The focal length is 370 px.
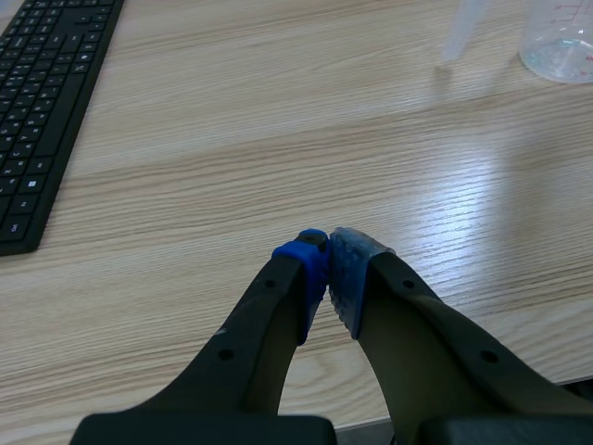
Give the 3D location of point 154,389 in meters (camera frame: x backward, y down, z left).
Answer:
(-0.184, 0.081, 0.074)

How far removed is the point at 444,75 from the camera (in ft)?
0.971

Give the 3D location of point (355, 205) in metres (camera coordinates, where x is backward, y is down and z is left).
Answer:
(-0.234, -0.016, -0.036)

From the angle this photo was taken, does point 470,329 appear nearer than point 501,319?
Yes

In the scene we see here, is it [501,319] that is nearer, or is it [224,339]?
[224,339]

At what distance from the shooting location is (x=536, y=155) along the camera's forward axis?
0.788ft

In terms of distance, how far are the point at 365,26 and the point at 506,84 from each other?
147 millimetres

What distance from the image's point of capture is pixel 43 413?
7.21 inches

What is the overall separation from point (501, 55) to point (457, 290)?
0.226 metres

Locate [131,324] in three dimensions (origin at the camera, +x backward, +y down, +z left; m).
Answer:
(-0.205, 0.053, 0.095)

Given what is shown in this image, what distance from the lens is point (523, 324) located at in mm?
182

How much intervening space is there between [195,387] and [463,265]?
0.586 feet

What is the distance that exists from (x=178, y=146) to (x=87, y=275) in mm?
116

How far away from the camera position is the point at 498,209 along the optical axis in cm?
22.1

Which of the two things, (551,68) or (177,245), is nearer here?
(177,245)

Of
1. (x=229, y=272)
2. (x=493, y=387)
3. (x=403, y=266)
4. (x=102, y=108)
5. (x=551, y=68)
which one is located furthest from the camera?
(x=102, y=108)

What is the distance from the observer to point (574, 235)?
0.676 feet

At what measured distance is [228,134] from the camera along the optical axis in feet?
0.932

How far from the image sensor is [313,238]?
0.380ft

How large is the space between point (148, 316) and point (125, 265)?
1.61 inches

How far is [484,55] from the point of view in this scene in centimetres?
30.5

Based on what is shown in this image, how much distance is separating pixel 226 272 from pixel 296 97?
0.164 meters

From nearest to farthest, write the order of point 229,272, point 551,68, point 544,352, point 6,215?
1. point 544,352
2. point 229,272
3. point 6,215
4. point 551,68
